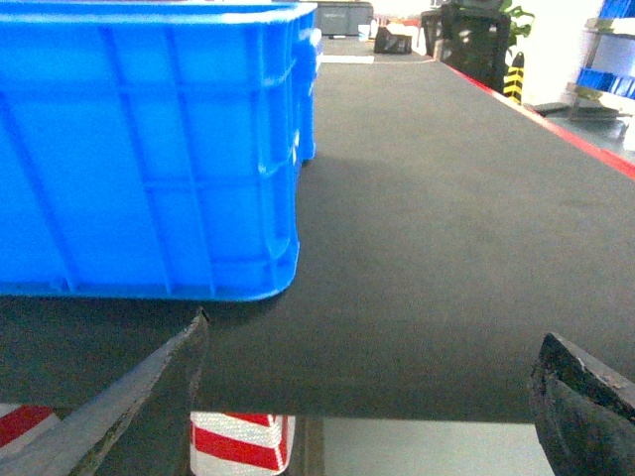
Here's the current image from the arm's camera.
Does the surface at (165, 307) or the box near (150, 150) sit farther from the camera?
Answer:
The surface at (165, 307)
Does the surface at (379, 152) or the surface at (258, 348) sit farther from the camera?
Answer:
The surface at (379, 152)
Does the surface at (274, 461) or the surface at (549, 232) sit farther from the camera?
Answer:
The surface at (274, 461)
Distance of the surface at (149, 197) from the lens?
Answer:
22.5 cm
